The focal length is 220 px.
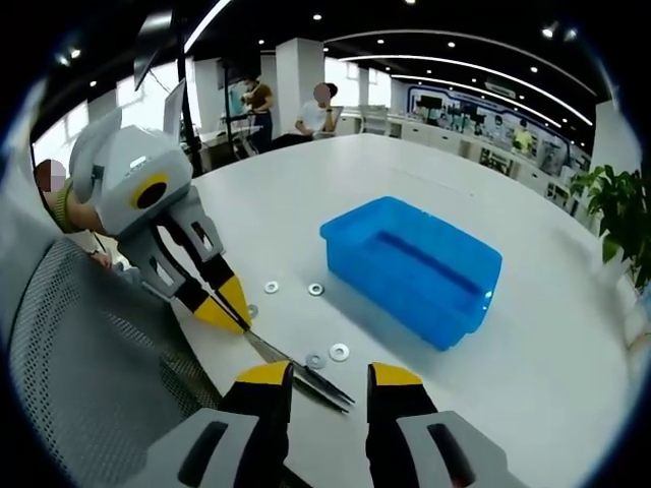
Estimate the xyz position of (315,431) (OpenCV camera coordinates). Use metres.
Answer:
(-0.008, 0.119, 0.116)

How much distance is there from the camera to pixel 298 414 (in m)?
0.125

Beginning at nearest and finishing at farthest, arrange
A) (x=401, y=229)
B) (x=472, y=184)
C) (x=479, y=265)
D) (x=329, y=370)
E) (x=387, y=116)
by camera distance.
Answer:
(x=329, y=370) < (x=479, y=265) < (x=401, y=229) < (x=472, y=184) < (x=387, y=116)

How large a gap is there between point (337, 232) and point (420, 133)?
105.20 inches

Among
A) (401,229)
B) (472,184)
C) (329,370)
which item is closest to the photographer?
(329,370)

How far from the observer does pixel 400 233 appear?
265 millimetres

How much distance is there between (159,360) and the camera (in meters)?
0.134

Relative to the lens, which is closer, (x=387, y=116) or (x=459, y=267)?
(x=459, y=267)

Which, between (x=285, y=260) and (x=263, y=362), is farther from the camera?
(x=285, y=260)

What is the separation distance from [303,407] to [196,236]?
15.2 centimetres

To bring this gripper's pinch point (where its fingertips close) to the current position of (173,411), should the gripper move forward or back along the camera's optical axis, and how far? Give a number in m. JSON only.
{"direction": "back", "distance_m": 0.024}

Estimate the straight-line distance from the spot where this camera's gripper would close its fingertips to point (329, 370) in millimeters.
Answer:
36

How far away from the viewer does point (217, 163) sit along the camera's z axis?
2.231 meters

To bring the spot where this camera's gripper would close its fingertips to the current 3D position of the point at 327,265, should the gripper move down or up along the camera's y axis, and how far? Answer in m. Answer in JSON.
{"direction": "up", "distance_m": 0.057}

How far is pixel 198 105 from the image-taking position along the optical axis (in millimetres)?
2675

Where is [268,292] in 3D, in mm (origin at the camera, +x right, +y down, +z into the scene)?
(-61, 31, 212)

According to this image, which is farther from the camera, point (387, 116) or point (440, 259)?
point (387, 116)

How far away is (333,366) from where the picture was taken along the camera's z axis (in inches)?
6.13

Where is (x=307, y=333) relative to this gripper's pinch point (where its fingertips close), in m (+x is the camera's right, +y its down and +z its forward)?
(-0.021, 0.001, 0.053)

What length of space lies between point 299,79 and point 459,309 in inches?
165.94

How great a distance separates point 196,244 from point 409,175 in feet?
1.665

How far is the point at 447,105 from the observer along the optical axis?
12.239ft

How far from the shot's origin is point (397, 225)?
0.264 metres

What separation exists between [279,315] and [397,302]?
10.6cm

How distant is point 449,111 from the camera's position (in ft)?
12.140

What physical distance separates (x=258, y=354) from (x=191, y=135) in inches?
33.64

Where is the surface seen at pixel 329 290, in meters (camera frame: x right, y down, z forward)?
(0.001, 0.029, 0.215)
